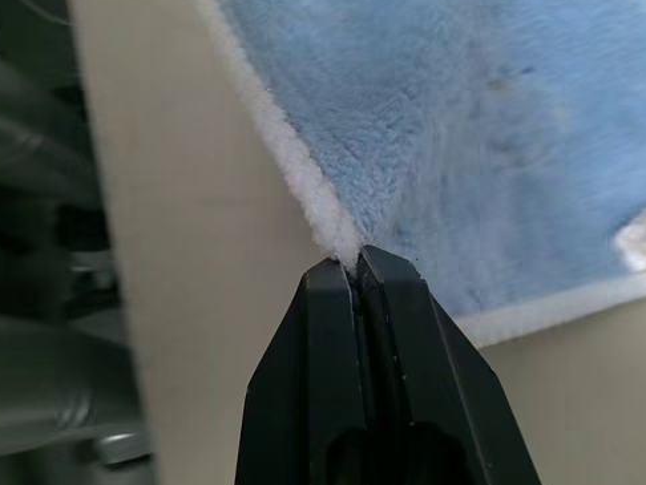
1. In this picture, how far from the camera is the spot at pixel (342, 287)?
In camera coordinates, the spot at pixel (342, 287) has a depth of 77 millimeters.
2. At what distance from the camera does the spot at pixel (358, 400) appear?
The photo places the spot at pixel (358, 400) at a depth of 61 millimeters.
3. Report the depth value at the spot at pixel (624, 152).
The photo places the spot at pixel (624, 152) at a depth of 174 millimeters.
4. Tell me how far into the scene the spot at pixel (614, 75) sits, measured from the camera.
The depth of the spot at pixel (614, 75) is 176 millimeters.
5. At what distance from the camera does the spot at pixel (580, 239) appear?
The spot at pixel (580, 239) lies at roughly 162 millimeters from the camera.
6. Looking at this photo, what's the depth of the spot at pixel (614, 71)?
The spot at pixel (614, 71) has a depth from the camera of 176 millimeters.
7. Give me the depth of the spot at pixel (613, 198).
In this image, the depth of the spot at pixel (613, 198) is roughly 171 millimeters.
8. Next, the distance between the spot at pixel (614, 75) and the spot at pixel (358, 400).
The Euclidean distance from the spot at pixel (614, 75) to the spot at pixel (358, 400) measures 165 millimeters.
